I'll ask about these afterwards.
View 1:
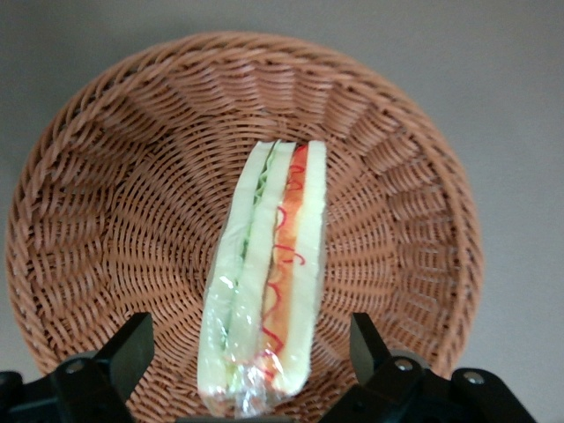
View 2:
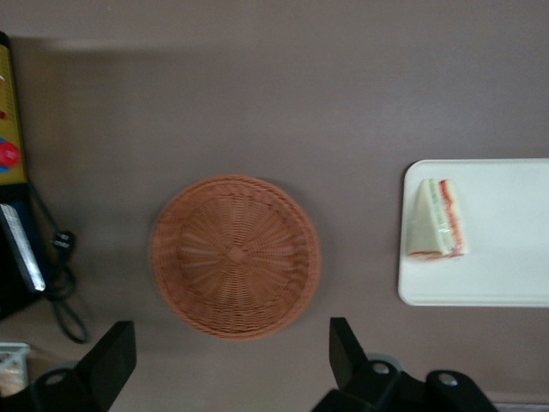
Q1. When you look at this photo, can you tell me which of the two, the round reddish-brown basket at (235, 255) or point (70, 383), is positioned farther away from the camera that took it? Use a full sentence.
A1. From the camera's viewpoint, the farther of the round reddish-brown basket at (235, 255) and point (70, 383) is the round reddish-brown basket at (235, 255).

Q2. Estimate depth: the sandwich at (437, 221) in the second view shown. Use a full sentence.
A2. Relative to the camera, the sandwich at (437, 221) in the second view shown sits at a depth of 56.4 cm.

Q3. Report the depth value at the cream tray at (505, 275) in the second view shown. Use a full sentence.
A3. The camera sees the cream tray at (505, 275) in the second view shown at a depth of 60.2 cm.

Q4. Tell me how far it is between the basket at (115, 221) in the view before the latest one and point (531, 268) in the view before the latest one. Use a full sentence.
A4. A straight line from the basket at (115, 221) in the view before the latest one to point (531, 268) in the view before the latest one would be 32.5 cm long.

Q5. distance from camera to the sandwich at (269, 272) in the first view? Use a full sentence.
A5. The range from the camera to the sandwich at (269, 272) in the first view is 16.3 cm.

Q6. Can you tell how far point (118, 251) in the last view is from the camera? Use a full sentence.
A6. The range from the camera to point (118, 251) in the last view is 64.1 cm.

